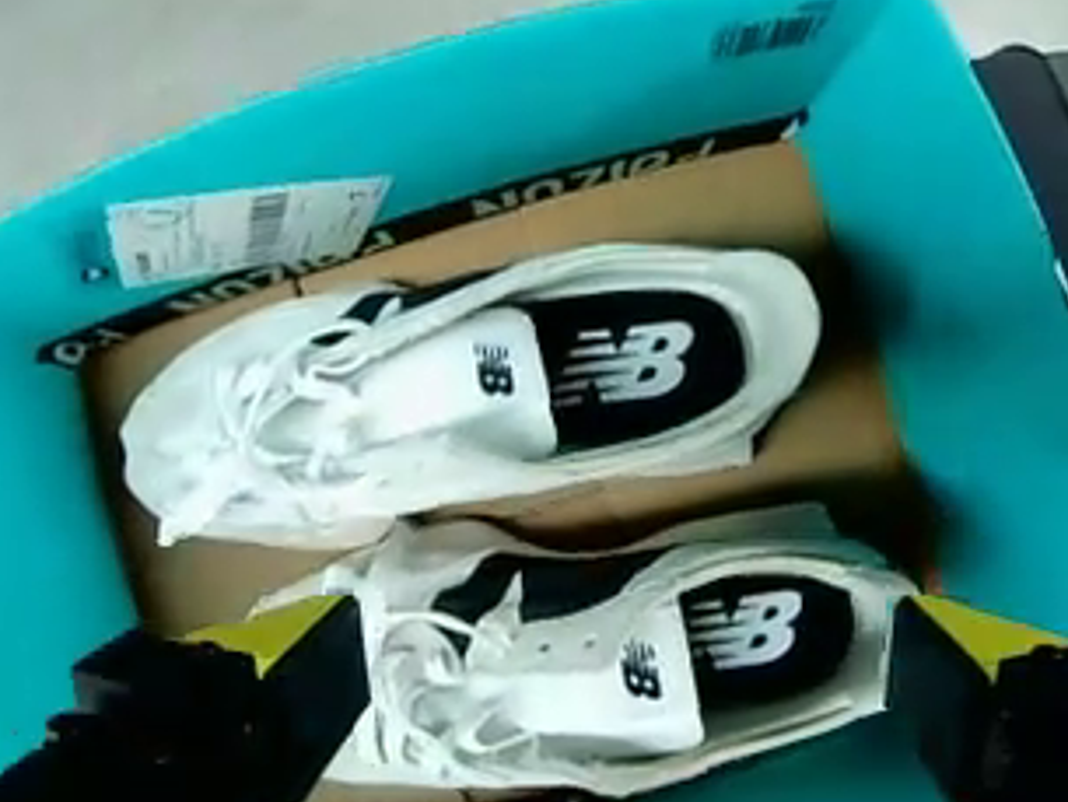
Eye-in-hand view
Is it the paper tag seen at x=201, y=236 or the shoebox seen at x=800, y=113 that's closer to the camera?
paper tag
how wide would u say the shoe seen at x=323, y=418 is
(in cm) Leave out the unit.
7.4
